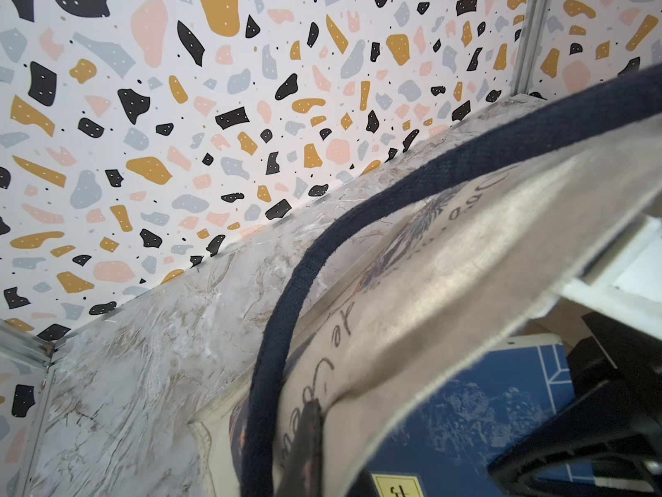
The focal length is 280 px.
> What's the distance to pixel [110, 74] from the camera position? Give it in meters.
That's 0.381 meters.
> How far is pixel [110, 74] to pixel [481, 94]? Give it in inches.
I'd say 29.3 inches.
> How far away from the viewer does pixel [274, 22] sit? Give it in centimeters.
Maybe 43.5 centimeters.
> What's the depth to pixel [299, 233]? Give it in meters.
Around 0.548 meters.
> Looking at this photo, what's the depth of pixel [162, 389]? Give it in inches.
Maybe 15.6 inches.
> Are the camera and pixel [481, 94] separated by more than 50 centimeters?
yes
